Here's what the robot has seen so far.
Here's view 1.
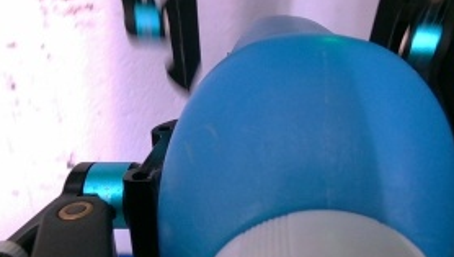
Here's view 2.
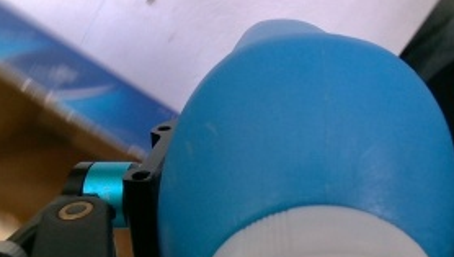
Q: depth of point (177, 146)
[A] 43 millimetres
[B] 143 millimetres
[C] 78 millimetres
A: [C] 78 millimetres
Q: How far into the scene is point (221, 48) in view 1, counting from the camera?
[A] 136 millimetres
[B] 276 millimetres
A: [B] 276 millimetres
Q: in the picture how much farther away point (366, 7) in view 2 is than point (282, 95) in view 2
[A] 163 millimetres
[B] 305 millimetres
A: [B] 305 millimetres
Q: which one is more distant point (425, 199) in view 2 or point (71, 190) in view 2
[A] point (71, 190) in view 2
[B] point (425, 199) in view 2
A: [A] point (71, 190) in view 2
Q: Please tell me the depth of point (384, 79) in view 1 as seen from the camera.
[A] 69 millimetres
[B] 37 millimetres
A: [A] 69 millimetres
